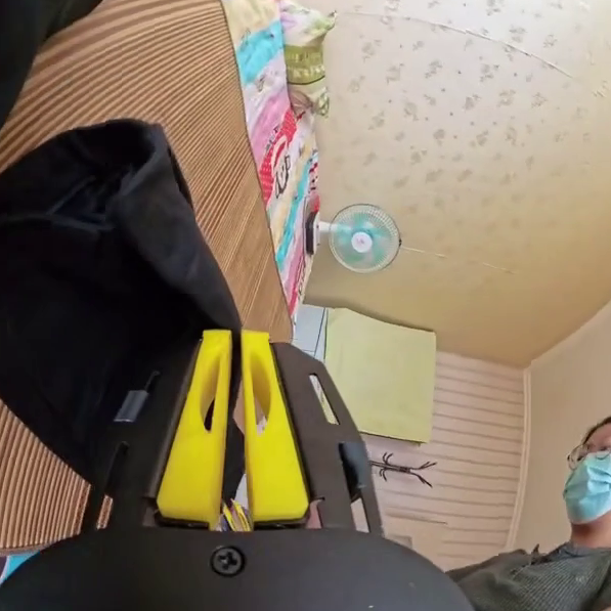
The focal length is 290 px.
Find the distance between the wall fan at (360, 236) and the camera. 129.9 cm.
How far does pixel (475, 226) lie from the point of view of this shot? 136.3 cm.
Is pixel (353, 132) or is pixel (55, 128) the farther one from the camera? Pixel (353, 132).
Which of these is closer to the viewer: pixel (223, 188) or pixel (39, 466)? Pixel (39, 466).
what is distance of pixel (377, 368) to the camera 209.5 cm.
Looking at this photo, what's the depth of pixel (224, 128)? 46.6 cm.
Estimate, in the real 3D scene, the distance from pixel (224, 128) to the wall fan at (360, 236). 91.7 cm.
